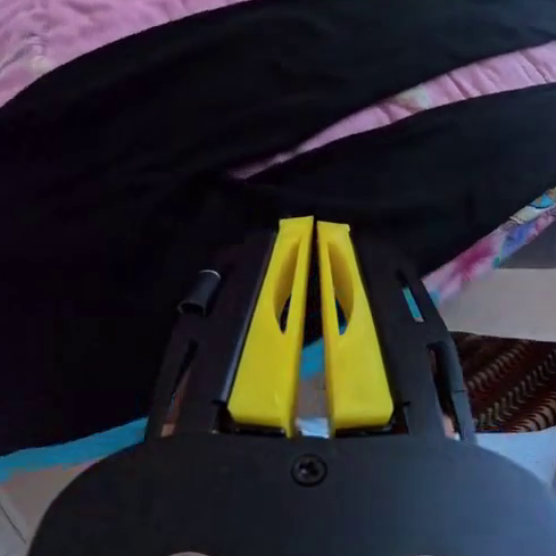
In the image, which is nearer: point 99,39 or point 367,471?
point 367,471

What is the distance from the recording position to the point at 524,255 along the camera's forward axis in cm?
56.9

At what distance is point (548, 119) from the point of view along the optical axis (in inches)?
11.94

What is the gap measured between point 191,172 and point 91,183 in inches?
3.63

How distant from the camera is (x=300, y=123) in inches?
10.75

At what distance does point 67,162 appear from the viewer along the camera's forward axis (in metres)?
0.245

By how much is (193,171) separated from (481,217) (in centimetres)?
29.6

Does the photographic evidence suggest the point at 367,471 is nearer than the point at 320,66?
Yes

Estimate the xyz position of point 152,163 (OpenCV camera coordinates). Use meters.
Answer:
(-0.107, -0.092, 0.248)

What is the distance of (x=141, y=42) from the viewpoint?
0.847 feet

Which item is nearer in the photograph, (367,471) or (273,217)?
(367,471)

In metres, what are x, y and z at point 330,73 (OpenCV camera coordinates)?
(0.050, -0.209, 0.281)

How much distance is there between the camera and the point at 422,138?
27.8cm

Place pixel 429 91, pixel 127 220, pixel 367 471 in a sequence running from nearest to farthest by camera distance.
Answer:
pixel 367 471, pixel 127 220, pixel 429 91

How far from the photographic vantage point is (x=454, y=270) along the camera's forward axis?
33.4 cm

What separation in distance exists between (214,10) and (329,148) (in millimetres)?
217

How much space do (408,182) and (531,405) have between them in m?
0.410

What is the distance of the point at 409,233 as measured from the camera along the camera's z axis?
0.278 m

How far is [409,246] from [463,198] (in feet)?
0.282

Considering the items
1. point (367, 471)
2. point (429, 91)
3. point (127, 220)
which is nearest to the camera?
point (367, 471)

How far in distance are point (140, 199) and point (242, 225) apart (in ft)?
0.284

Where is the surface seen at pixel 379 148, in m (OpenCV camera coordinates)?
(0.094, -0.120, 0.271)

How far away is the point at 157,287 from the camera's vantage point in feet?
0.792
